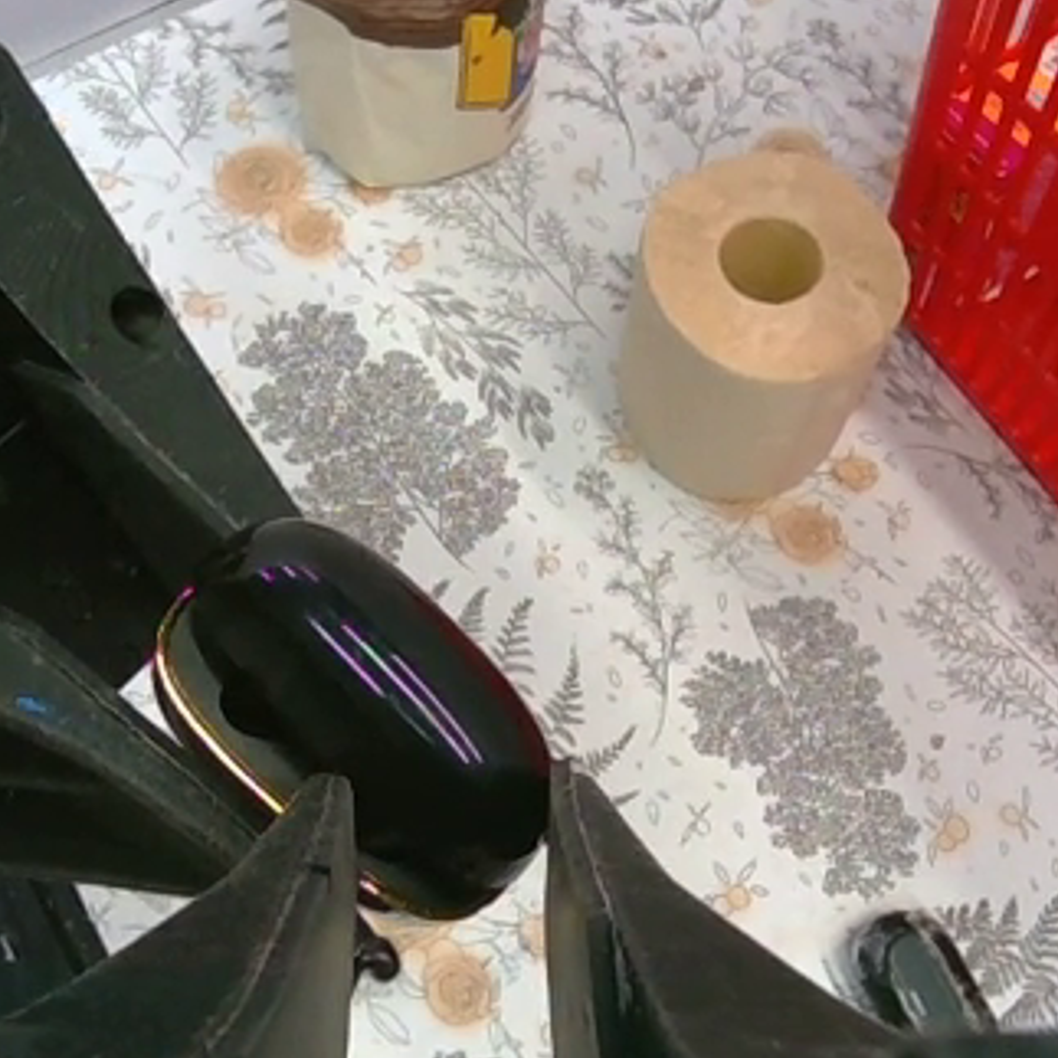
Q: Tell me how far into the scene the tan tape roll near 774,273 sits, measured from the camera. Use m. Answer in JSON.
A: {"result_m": 0.515}
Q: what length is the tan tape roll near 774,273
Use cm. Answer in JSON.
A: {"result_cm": 14.4}
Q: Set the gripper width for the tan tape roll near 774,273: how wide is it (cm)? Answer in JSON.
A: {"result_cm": 9.6}
